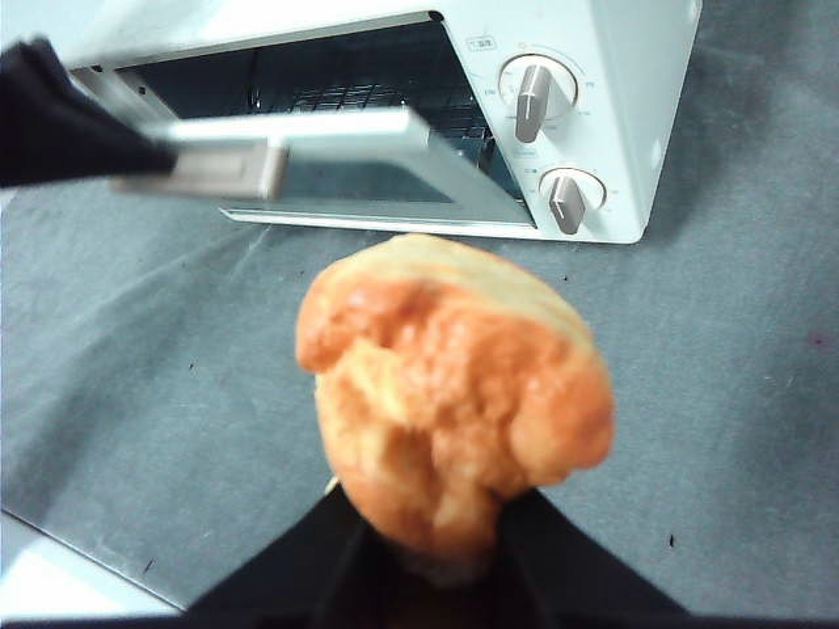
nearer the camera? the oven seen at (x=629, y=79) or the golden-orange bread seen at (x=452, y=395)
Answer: the golden-orange bread
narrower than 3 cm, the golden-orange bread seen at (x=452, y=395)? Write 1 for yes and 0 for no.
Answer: 0
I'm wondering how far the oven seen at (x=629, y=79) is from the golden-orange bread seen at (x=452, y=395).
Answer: 24.9 cm
